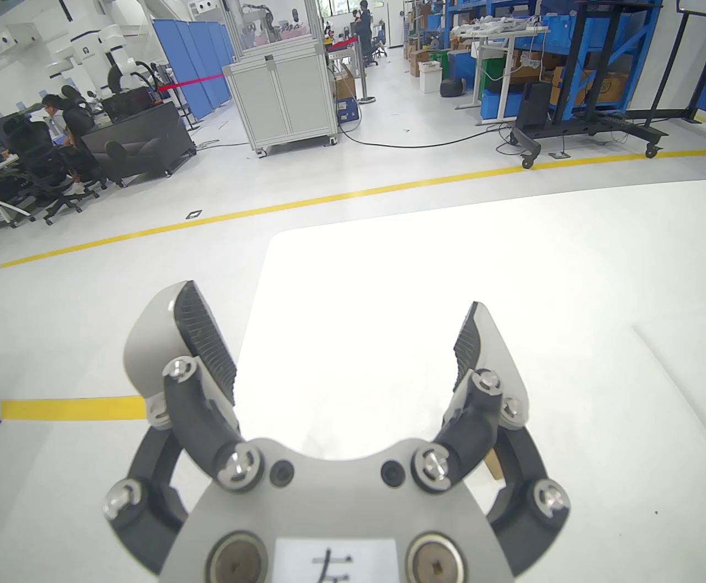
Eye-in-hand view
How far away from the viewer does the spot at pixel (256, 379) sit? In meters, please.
0.29 m
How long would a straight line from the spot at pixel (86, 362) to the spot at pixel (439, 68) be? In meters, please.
4.96 m
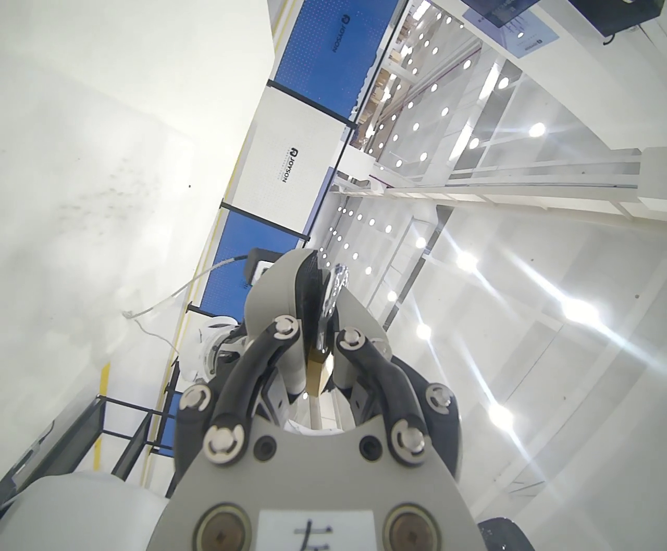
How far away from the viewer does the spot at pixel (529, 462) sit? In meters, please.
2.79 m
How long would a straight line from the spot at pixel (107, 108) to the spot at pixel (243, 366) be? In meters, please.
0.23 m
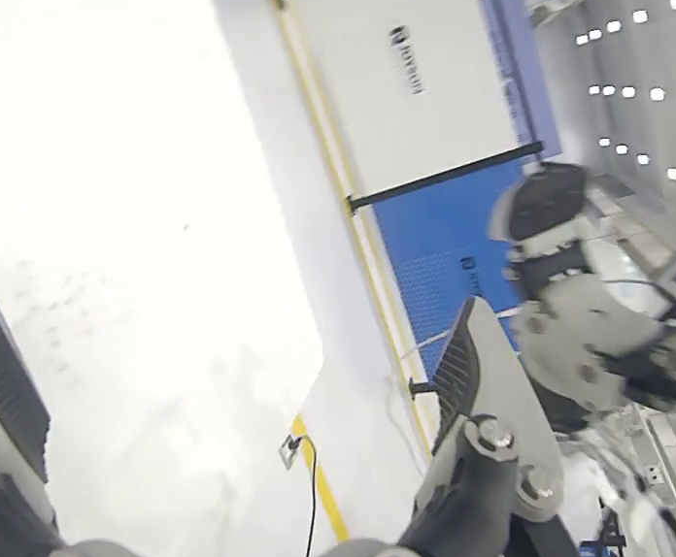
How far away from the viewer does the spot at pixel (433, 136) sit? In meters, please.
2.76 m
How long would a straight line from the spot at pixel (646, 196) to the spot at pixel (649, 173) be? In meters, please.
0.29 m
